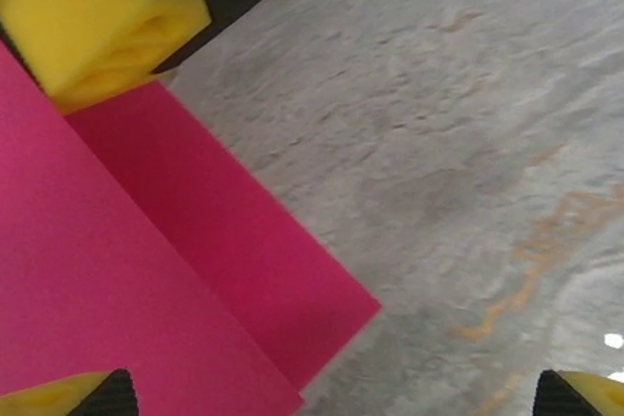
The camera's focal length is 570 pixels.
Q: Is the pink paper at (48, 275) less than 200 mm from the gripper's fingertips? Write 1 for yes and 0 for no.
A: 1
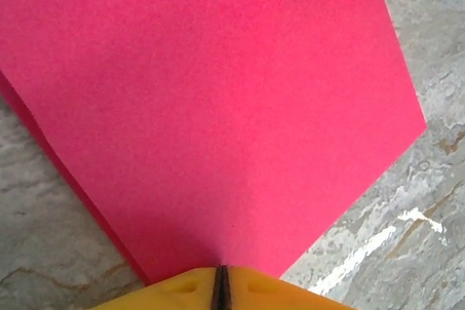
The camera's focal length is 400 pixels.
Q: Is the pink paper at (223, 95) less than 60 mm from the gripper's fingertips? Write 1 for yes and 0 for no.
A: 1
